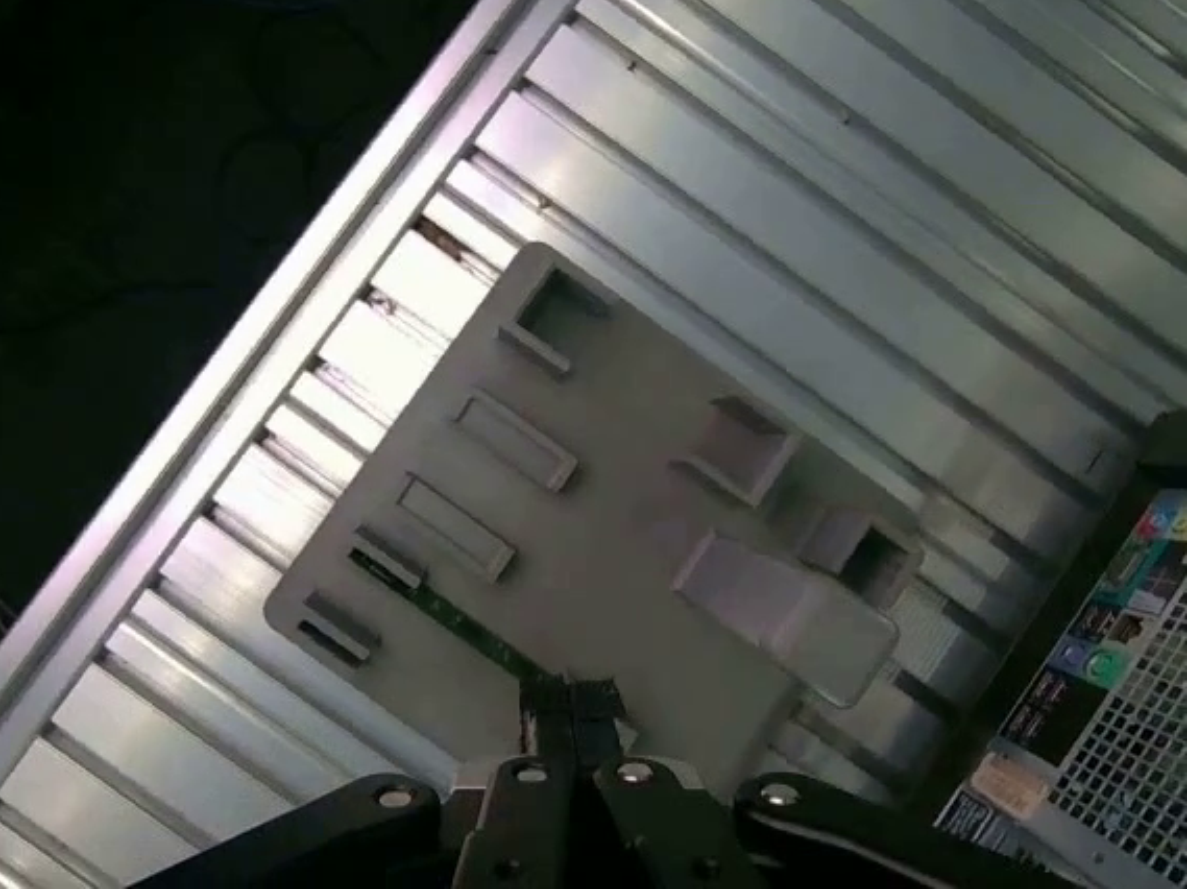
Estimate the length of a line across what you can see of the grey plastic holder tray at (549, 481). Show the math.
Actual size ≈ 21.7 cm
Edge pixels: (394, 425), (789, 708)
Size in the image = sqrt((789 - 394)^2 + (708 - 425)^2) = 486 px
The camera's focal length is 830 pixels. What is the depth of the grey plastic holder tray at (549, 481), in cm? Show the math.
Distance = focal length * actual size / size in the image = 830 * 21.7 / 486 = 37.1 cm
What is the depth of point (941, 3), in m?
0.385
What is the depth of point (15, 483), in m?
1.170
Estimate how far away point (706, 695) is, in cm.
36.4
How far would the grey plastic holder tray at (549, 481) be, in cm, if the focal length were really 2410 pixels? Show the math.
Distance = focal length * actual size / size in the image = 2410 * 21.7 / 486 = 107.6 cm
